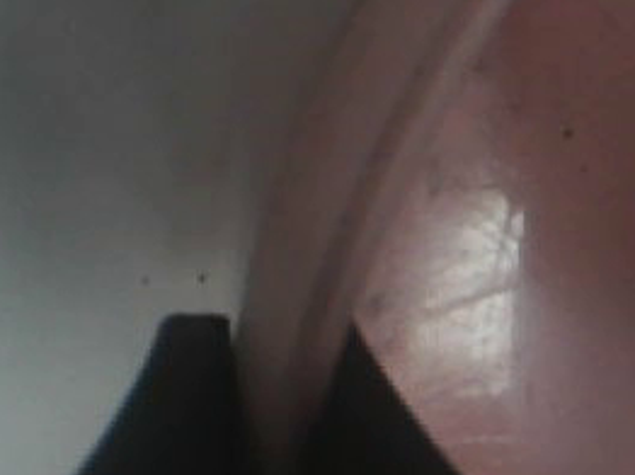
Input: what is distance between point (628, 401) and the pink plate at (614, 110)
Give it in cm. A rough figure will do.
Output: Around 4 cm.
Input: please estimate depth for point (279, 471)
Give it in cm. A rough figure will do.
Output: The camera is 10 cm from point (279, 471).
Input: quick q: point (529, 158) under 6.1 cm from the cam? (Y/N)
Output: N.
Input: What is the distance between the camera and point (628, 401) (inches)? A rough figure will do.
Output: The depth is 6 in.
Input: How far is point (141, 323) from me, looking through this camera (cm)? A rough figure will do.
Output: Looks like 15 cm.
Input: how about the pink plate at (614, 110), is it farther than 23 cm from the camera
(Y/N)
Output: N.
